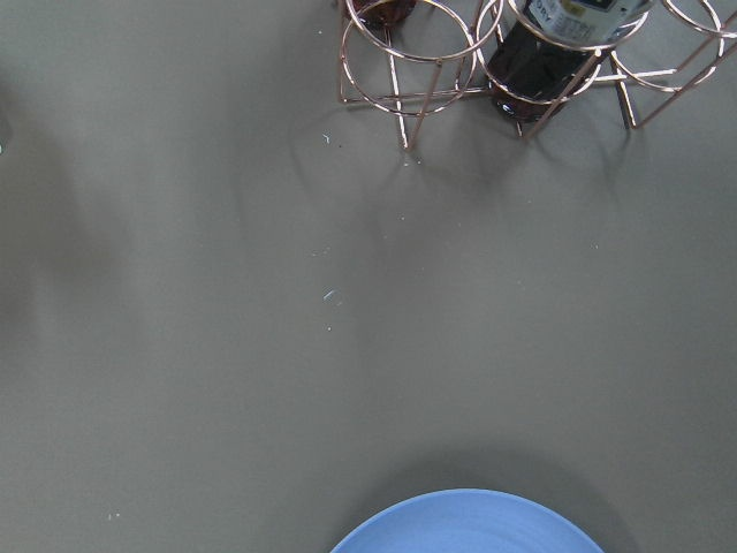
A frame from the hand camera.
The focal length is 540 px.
(1) How far does the camera sit from pixel [643, 489]?
A: 34.8 cm
B: 54.3 cm
Solution: A: 34.8 cm
(2) Would you say pixel [624, 490] lies more than 20 cm from where the camera is?
A: Yes
B: No
Solution: A: Yes
(3) Which sits closer to the camera, pixel [185, 461] or pixel [612, 206], in this frame?
A: pixel [185, 461]
B: pixel [612, 206]
Solution: A: pixel [185, 461]
(4) Let me know the depth of pixel [440, 461].
A: 106.0 cm
B: 60.3 cm
C: 19.5 cm
D: 34.3 cm
Solution: D: 34.3 cm
(5) How far back from the lens is pixel [381, 225]?
A: 37.1 cm
B: 126.6 cm
C: 233.8 cm
D: 68.5 cm
Solution: A: 37.1 cm
(6) Looking at this photo, what's the depth of pixel [369, 471]?
A: 4.3 cm
B: 33.8 cm
C: 17.1 cm
D: 8.6 cm
Solution: B: 33.8 cm
(7) I want to know how far pixel [440, 461] is from pixel [624, 490].
A: 12.2 cm
B: 6.3 cm
Solution: A: 12.2 cm
